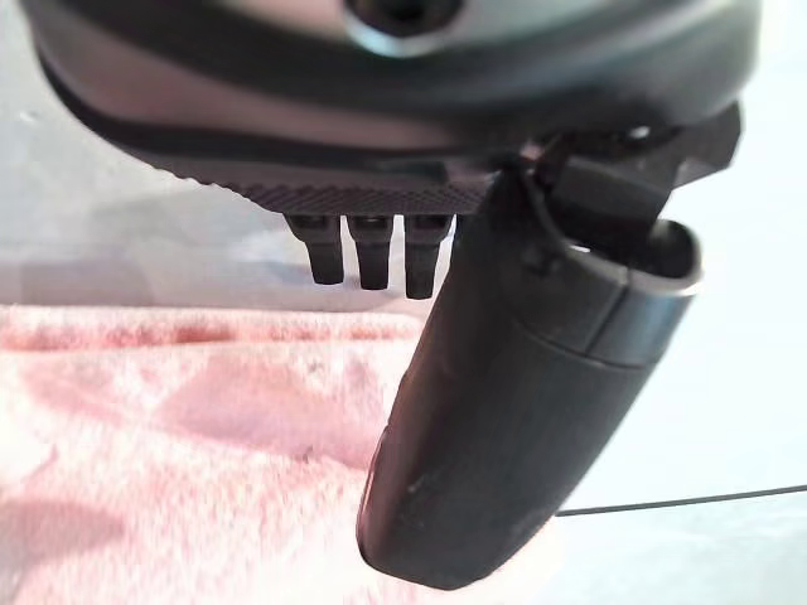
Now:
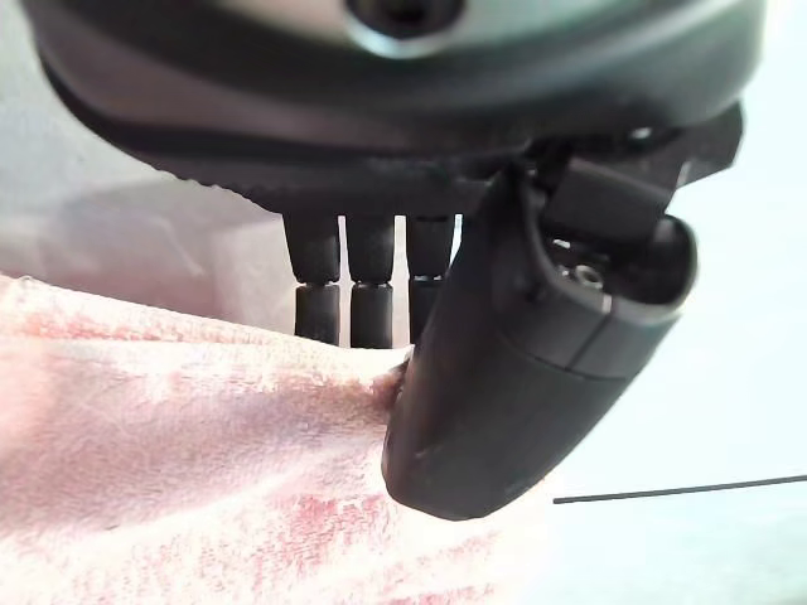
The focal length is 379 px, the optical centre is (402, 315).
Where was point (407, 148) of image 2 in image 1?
on the gripper
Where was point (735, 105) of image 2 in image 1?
on the gripper
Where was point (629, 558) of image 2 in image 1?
[637, 493]
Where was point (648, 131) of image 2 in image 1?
on the gripper
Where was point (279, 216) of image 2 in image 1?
on the gripper
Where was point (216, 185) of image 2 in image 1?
on the gripper
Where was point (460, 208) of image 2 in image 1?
on the gripper
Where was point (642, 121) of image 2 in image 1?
on the gripper
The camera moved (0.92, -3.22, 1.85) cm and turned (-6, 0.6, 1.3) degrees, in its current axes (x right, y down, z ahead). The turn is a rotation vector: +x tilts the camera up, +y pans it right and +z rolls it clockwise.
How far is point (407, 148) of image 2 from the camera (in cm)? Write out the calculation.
In image 1: it moves with the camera, so can't triangulate
Depth by eye: about 4.9 cm
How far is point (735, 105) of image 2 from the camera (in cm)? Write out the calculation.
In image 1: it moves with the camera, so can't triangulate
Depth by eye: about 5.2 cm
